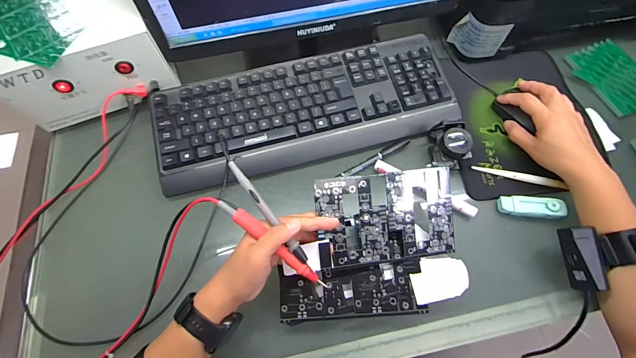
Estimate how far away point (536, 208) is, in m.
0.396
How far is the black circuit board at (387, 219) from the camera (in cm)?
36.6
